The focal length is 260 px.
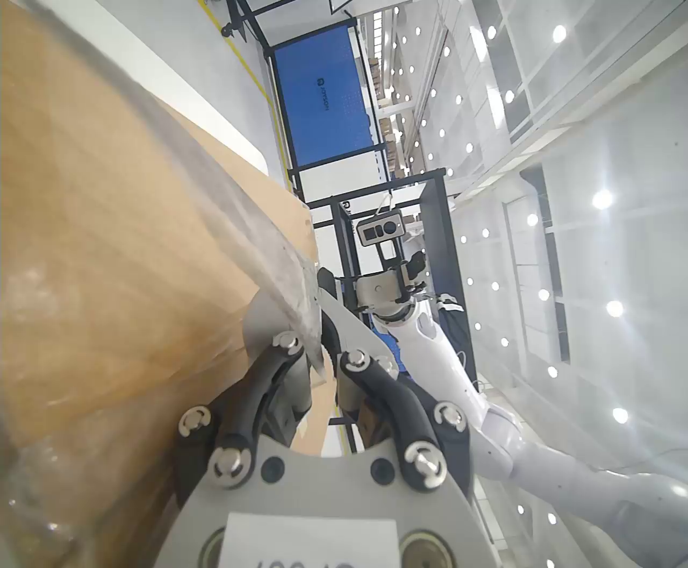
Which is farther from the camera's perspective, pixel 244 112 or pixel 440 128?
pixel 440 128

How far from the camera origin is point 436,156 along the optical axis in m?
5.421

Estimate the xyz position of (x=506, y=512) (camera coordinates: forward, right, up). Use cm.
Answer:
(487.2, 365.0, -460.2)

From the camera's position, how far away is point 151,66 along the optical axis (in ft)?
0.985

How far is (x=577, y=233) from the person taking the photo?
3975mm

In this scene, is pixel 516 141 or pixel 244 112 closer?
pixel 244 112

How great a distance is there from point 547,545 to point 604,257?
214.56 inches

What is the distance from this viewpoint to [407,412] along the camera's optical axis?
6.6 centimetres

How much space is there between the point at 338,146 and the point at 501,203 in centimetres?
424.1

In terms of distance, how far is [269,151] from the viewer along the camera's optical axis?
2465mm

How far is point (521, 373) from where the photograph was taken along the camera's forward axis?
223.05 inches

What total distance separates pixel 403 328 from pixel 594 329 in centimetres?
554.1

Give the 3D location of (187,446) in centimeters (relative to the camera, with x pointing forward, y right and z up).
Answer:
(6.7, -3.8, -4.2)

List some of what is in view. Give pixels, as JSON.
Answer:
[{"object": "box", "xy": [108, 241]}]

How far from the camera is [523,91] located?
3.697 meters

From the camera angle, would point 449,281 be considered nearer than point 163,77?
No

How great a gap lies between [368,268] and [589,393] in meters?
4.654

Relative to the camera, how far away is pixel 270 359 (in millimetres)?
87
